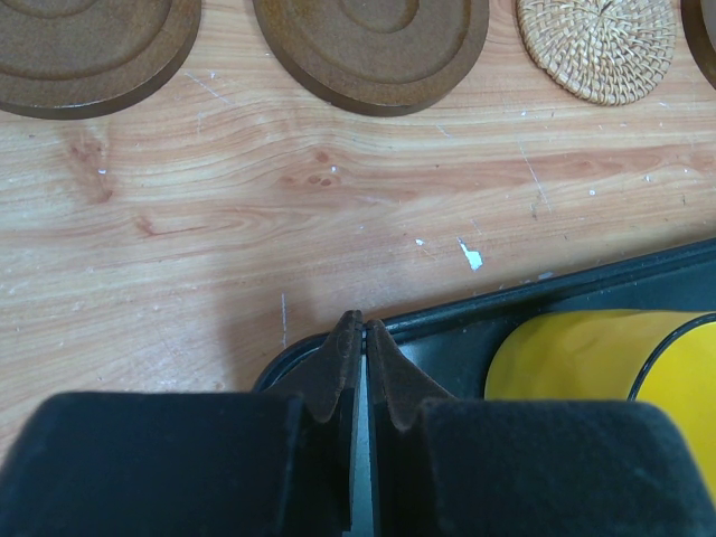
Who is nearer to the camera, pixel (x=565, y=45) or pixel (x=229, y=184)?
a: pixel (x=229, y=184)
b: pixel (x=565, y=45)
a

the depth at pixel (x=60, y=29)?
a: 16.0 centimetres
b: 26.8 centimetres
a

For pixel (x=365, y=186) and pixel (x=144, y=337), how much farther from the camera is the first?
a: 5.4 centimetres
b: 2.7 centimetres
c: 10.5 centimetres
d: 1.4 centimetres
b

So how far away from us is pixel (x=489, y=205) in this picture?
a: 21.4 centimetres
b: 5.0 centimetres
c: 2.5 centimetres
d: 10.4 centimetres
a

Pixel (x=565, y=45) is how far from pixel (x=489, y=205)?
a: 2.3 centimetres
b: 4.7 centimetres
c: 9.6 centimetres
c

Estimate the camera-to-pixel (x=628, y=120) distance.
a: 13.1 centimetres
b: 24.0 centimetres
b

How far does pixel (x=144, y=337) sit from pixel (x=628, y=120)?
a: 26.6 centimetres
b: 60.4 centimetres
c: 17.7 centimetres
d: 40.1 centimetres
a

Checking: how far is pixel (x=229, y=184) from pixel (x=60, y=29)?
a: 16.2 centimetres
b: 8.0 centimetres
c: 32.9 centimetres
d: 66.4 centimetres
b

